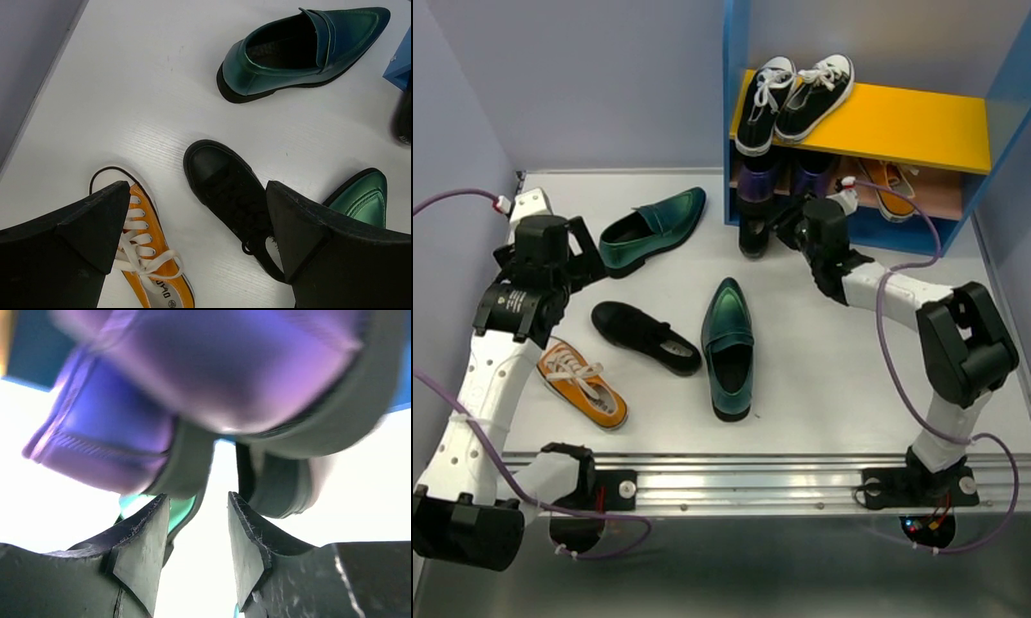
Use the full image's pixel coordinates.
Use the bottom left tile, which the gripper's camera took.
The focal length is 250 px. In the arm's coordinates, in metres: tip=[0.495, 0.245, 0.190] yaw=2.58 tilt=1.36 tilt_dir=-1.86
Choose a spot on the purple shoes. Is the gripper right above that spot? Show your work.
Purple shoes: pixel (211, 368)
Going straight down, the gripper lands at: (331, 520)
Gap right in the picture ≈ 0.061 m, after correcting for the viewing angle (in raw pixels, the point is left of the landing spot)
Gap up in the picture ≈ 0.033 m
Picture right, in the arm's axes = (cos(yaw), sin(yaw)) = (cos(2.58), sin(2.58)) = (-0.846, 0.533)
Picture up, in the arm's axes = (-sin(yaw), cos(yaw)) = (-0.533, -0.846)
Move = gap right × picture right + gap up × picture up = 0.061 × (-0.846, 0.533) + 0.033 × (-0.533, -0.846) = (-0.069, 0.005) m
New position = tip + move = (0.495, 0.245) + (-0.069, 0.005) = (0.426, 0.250) m
Length of the move = √((-0.069)² + 0.005²) = 0.069 m
Lined up (within 0.02 m)? 0.069 ≥ 0.02, so no
